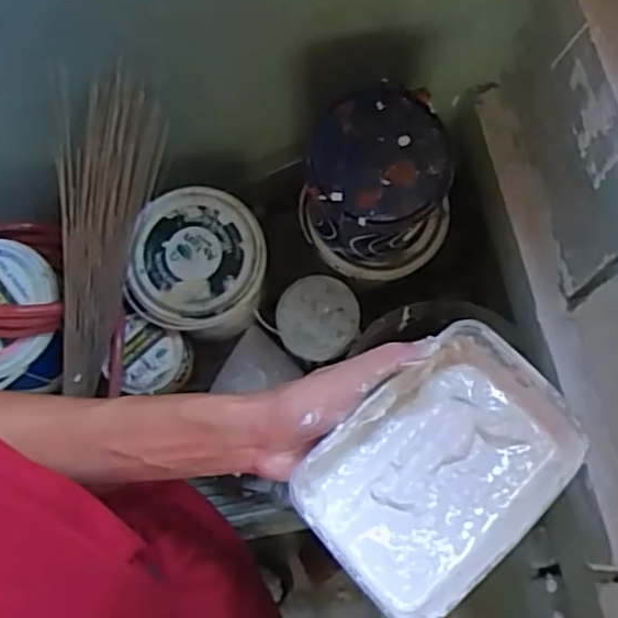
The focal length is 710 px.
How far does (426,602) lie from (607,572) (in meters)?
0.453

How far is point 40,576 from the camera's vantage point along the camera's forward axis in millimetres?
330

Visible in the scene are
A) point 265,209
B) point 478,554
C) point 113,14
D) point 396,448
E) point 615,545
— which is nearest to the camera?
point 478,554

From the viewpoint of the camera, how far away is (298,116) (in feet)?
2.884

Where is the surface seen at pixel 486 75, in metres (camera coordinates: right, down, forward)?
(0.218, -0.287, 0.867)

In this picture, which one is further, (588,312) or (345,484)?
(588,312)

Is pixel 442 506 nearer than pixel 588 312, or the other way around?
pixel 442 506

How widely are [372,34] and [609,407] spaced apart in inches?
18.51

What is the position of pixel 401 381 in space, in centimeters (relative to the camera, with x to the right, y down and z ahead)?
(5.8, 4.5, 44.5)

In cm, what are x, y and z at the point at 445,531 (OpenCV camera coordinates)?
(8.3, 13.6, 43.3)

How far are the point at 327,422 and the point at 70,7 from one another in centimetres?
45.4

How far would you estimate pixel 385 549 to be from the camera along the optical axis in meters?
0.426

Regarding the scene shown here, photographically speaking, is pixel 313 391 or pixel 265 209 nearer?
pixel 313 391

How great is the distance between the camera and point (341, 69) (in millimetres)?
813

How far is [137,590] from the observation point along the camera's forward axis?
0.424m

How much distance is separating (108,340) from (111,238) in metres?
0.143

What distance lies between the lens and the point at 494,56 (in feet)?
2.719

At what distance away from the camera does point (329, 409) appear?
414mm

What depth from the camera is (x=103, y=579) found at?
0.389m

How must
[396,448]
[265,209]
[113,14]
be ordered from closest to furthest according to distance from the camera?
1. [396,448]
2. [113,14]
3. [265,209]

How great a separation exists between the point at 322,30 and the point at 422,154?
166 mm

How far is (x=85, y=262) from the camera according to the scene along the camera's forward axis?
0.781 meters

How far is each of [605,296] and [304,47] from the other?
41.8 cm
